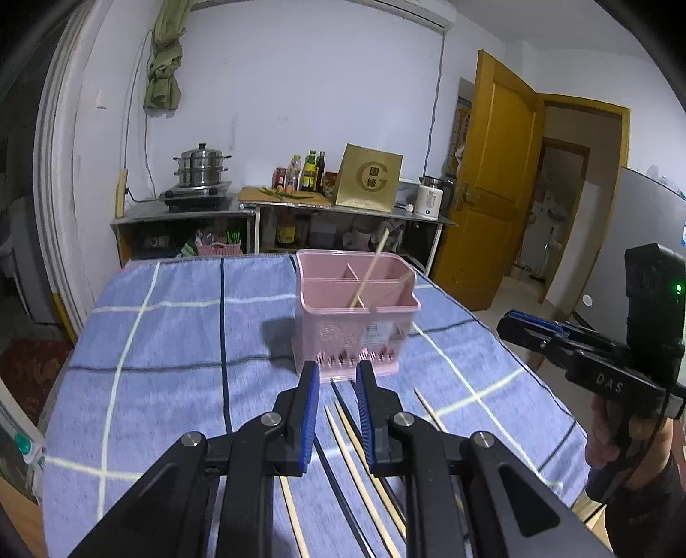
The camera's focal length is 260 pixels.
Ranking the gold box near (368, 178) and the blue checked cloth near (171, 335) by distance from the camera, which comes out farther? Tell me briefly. I'd go with the gold box.
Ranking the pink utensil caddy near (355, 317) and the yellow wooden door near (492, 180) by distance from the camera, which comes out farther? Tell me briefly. I'd go with the yellow wooden door.
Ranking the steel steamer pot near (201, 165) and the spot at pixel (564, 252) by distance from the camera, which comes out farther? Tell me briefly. I'd go with the spot at pixel (564, 252).
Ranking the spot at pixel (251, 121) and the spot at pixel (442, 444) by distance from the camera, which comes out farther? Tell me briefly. I'd go with the spot at pixel (251, 121).
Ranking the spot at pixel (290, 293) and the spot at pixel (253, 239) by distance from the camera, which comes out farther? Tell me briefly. I'd go with the spot at pixel (253, 239).
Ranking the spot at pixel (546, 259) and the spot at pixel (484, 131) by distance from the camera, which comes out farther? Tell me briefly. I'd go with the spot at pixel (546, 259).
